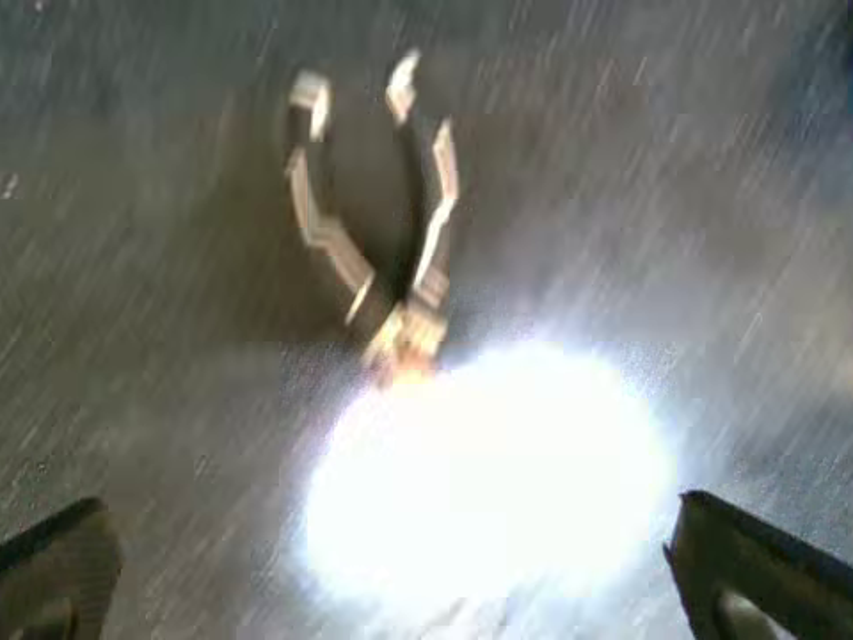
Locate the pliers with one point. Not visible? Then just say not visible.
430,255
